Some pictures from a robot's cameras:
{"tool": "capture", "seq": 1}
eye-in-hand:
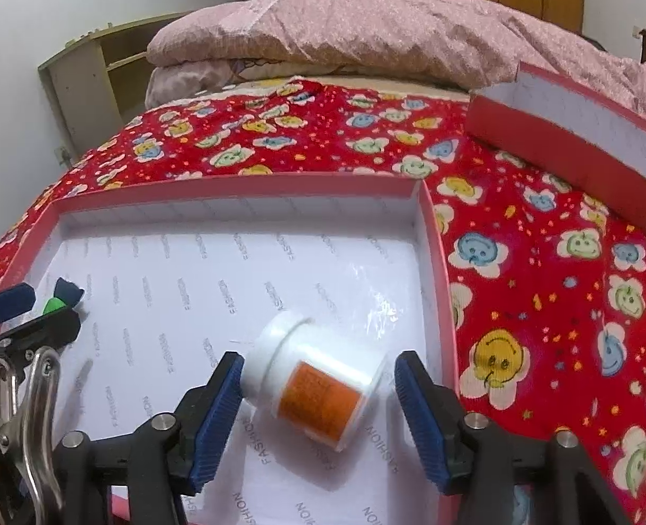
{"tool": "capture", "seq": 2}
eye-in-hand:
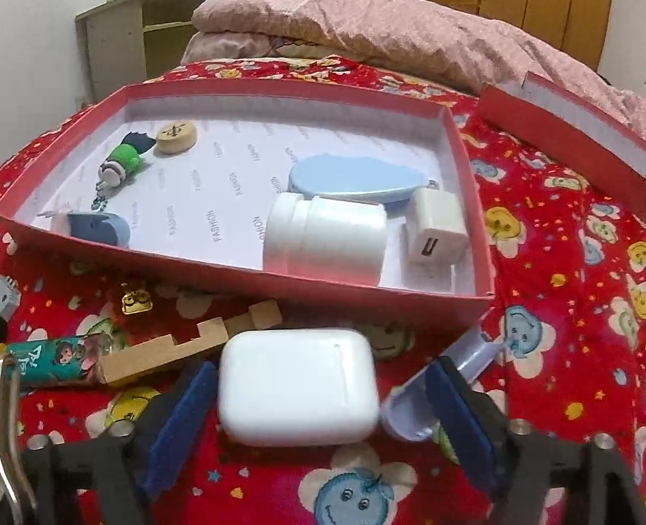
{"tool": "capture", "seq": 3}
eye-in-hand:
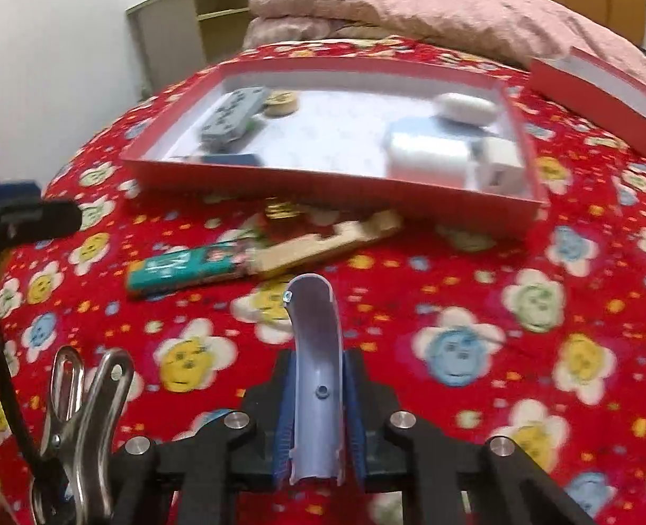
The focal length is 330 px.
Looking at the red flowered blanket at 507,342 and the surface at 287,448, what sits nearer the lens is the surface at 287,448.
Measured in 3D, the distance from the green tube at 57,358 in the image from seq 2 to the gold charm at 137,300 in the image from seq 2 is 48 millimetres.
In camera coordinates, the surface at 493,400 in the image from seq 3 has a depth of 118 millimetres.
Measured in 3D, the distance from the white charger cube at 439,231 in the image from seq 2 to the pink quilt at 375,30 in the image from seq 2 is 659 millimetres.
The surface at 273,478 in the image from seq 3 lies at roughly 61 millimetres from the camera.
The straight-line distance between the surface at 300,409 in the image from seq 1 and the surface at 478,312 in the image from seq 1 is 108 millimetres.
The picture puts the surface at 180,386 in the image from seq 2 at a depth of 86 millimetres.
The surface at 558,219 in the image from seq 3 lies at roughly 172 millimetres from the camera.
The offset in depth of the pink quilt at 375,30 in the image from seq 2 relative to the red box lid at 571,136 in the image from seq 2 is 304 millimetres.
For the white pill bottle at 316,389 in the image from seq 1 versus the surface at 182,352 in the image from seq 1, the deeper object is the surface at 182,352 in the image from seq 1.
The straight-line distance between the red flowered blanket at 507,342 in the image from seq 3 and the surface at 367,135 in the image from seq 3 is 171 millimetres.
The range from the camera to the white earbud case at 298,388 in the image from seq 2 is 98 millimetres.
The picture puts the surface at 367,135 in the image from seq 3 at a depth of 228 millimetres.
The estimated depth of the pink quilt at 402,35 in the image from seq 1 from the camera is 491 millimetres.
